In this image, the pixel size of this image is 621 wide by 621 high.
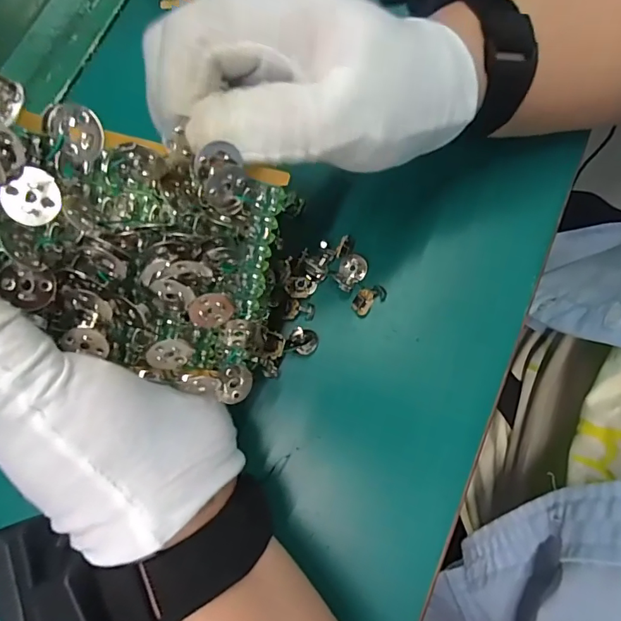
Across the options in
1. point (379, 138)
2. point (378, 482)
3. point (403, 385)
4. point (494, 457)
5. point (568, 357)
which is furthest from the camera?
point (403, 385)

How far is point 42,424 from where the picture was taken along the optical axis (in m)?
0.137

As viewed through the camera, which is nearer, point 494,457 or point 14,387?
point 14,387

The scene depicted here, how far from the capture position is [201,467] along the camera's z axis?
164 mm

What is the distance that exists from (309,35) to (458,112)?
0.229 feet

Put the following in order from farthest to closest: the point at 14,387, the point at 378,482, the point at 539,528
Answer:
the point at 378,482
the point at 539,528
the point at 14,387

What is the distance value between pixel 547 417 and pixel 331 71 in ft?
0.733

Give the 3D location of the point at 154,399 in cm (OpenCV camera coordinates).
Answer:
(-5.3, 3.0, 16.1)

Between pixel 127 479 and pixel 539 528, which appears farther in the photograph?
pixel 539 528

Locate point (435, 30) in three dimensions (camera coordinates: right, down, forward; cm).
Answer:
(4.8, -10.7, 18.0)

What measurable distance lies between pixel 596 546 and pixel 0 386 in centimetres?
20.9

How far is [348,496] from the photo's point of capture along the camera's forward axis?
1.486ft

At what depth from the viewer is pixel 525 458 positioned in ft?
0.920

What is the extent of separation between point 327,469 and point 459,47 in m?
0.385

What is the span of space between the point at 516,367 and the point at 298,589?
0.226m

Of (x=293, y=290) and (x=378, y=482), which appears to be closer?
(x=293, y=290)

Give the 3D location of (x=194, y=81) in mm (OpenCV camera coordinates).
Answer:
(-35, -70, 143)

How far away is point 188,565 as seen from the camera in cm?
15.6

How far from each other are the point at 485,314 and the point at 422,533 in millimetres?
230

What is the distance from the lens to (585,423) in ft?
0.681

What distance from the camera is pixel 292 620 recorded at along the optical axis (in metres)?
0.167

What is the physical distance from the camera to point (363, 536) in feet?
1.407

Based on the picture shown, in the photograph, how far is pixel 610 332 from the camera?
21.4 cm
